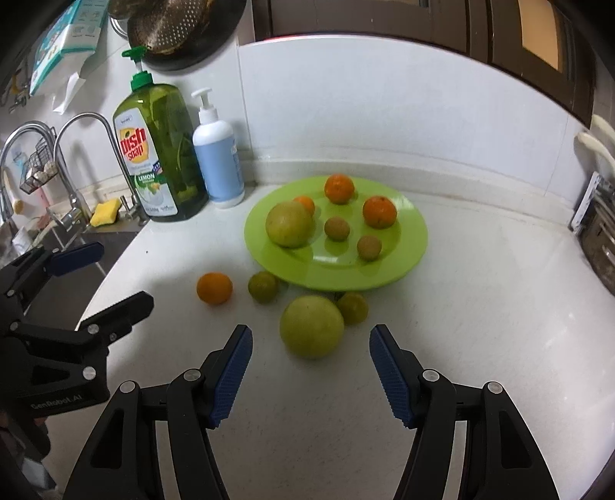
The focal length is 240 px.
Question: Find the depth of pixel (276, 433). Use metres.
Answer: Estimated at 0.140 m.

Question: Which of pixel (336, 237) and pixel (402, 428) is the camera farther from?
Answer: Pixel (336, 237) lies farther out.

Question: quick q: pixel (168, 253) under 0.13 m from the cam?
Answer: No

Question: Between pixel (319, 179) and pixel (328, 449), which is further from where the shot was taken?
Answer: That's pixel (319, 179).

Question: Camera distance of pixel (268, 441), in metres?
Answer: It's 0.135 m away.

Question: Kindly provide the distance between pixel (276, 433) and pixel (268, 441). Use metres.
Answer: Around 0.009 m, point to point.

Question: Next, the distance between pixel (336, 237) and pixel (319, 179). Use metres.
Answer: Straight line: 0.132 m.

